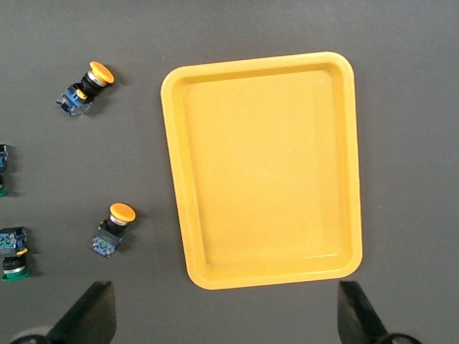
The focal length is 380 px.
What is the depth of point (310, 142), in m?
0.561
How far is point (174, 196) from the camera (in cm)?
58.5
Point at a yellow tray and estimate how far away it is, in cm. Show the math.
Location: (261, 170)
Endpoints: (254, 59), (276, 284)
Size in the image = sqrt((276 - 254)^2 + (284 - 59)^2) = 226 px
True size ≈ 33.3 cm
Distance = focal length * true size / size in the image = 380 * 33.3 / 226 = 56.0 cm
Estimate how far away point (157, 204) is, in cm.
58.9
